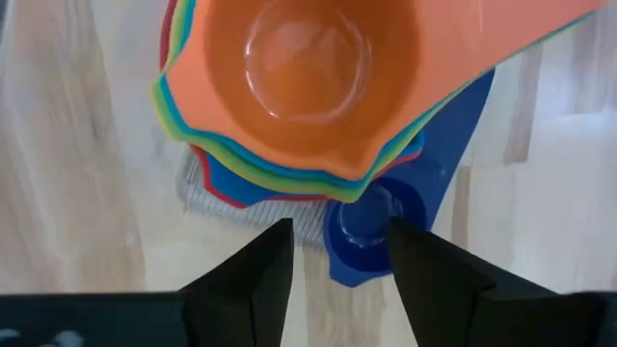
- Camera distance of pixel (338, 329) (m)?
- 0.192 metres
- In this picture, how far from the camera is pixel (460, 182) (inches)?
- 6.9 inches
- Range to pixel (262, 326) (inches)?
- 2.6 inches
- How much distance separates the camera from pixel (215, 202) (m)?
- 0.163 metres
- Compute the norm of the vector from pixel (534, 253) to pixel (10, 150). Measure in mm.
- 293 millimetres
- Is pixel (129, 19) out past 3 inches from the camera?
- Yes
